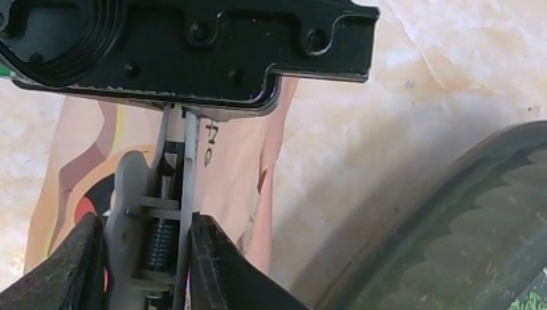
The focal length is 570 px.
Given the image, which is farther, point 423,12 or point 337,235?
point 423,12

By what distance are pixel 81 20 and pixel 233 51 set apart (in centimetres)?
3.0

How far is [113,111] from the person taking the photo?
24.0 cm

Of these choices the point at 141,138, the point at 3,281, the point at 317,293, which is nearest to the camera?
the point at 141,138

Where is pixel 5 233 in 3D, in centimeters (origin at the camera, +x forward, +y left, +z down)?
(29.6, 14.7, 4.4)

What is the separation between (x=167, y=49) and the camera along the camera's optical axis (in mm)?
106

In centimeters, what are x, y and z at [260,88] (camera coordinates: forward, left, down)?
(10.6, 0.3, -1.2)

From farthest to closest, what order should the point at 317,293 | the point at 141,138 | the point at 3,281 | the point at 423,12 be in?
the point at 423,12 → the point at 317,293 → the point at 3,281 → the point at 141,138

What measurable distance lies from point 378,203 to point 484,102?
0.103 metres

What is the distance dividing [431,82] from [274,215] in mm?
138

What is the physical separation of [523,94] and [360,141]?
4.85 inches

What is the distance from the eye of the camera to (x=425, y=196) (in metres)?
0.308

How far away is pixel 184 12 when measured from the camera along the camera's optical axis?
0.103m

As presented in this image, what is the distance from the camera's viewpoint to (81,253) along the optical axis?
0.351ft

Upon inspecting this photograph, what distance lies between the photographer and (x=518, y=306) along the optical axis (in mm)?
386

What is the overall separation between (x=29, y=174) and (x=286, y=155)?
0.499 feet

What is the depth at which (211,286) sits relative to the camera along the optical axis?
97mm

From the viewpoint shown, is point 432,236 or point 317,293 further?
point 317,293

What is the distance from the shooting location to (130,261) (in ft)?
0.457

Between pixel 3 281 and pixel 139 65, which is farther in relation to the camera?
pixel 3 281

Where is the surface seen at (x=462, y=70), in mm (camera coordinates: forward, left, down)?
(402, -121, -55)

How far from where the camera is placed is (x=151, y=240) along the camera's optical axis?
142mm

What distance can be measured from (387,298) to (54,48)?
21.5 centimetres
